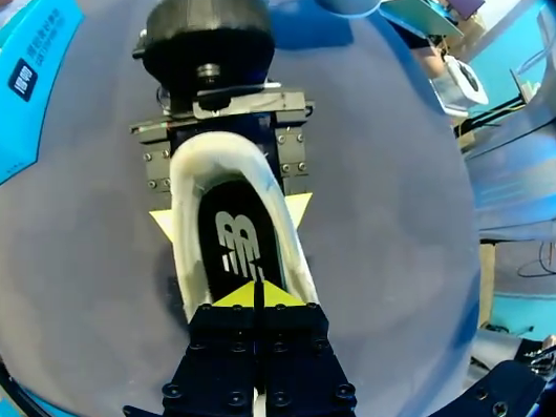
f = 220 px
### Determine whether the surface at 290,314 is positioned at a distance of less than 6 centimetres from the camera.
No

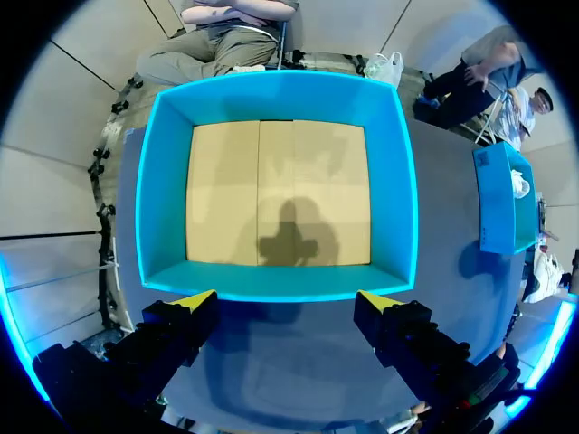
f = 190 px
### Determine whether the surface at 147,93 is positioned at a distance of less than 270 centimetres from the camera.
Yes

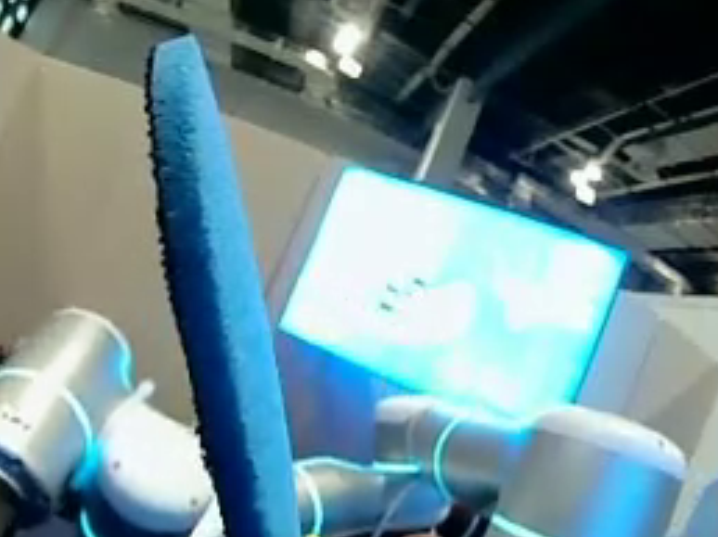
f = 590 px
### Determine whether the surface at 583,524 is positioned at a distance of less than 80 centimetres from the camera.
Yes

